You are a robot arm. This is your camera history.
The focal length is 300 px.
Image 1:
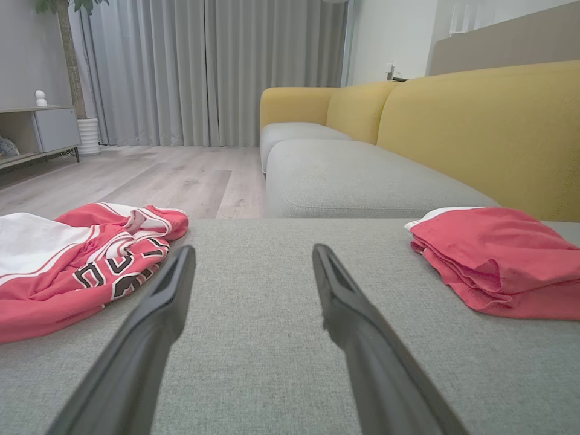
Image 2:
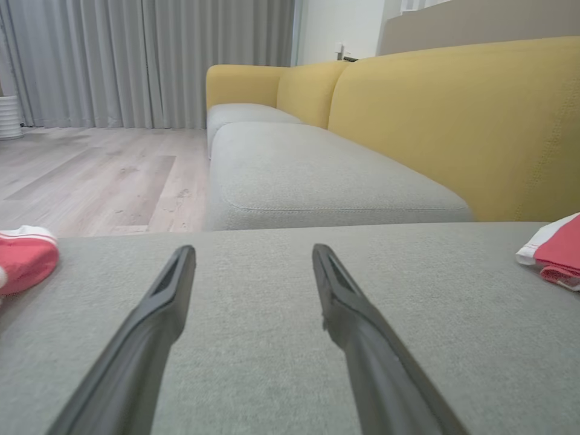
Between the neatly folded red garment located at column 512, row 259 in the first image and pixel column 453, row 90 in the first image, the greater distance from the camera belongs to pixel column 453, row 90 in the first image.
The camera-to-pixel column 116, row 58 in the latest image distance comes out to 9.6 ft.
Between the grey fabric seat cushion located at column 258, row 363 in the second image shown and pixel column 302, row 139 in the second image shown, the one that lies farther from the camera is pixel column 302, row 139 in the second image shown.
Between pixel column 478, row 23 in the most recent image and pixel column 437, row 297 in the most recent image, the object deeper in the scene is pixel column 478, row 23 in the most recent image.
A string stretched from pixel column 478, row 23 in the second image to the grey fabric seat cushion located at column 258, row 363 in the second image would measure 4.7 ft.
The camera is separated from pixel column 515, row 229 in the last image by 1.5 ft.
